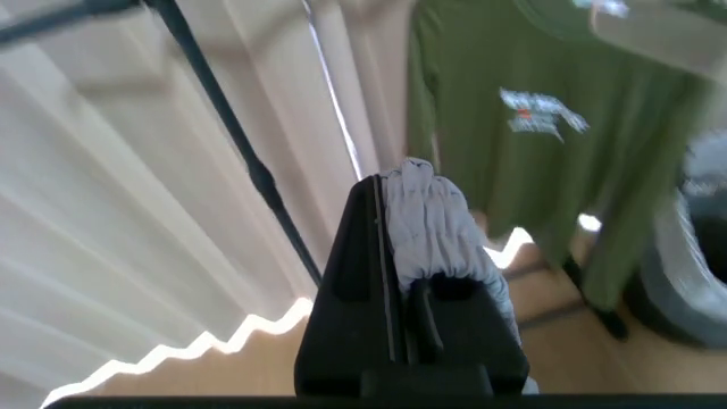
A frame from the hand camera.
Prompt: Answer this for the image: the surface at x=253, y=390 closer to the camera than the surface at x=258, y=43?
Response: nope

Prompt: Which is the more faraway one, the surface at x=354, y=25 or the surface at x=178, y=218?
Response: the surface at x=178, y=218

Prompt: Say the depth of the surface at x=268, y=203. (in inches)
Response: 25.1 inches

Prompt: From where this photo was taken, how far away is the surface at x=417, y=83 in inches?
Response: 28.4 inches

